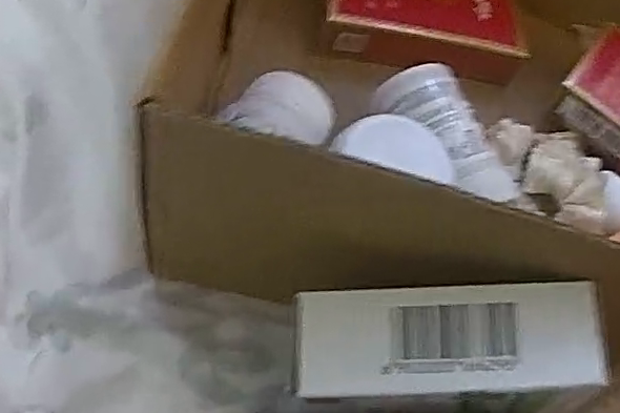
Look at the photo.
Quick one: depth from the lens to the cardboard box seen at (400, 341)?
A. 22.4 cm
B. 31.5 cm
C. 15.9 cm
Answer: C
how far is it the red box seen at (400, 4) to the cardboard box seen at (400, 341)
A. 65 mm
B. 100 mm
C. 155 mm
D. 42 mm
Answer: C
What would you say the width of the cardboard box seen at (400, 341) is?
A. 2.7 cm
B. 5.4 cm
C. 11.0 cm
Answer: A
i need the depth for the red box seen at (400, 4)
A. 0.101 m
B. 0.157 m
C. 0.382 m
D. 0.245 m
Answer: D
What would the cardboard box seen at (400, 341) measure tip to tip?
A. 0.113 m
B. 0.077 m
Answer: B
